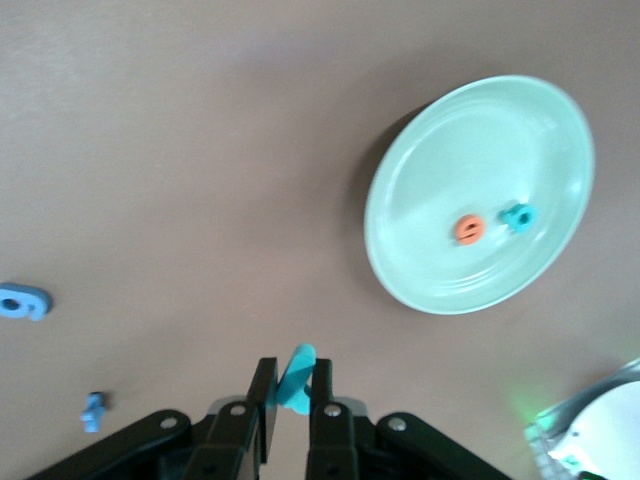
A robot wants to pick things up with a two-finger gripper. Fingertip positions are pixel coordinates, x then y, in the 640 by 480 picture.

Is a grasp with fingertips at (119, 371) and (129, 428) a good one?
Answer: No

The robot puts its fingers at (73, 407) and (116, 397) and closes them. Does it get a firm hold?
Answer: Yes

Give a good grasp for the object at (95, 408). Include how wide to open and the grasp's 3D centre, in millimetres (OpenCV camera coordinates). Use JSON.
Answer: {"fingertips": [[75, 408], [116, 401]], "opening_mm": 32, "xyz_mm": [-197, 142, 334]}

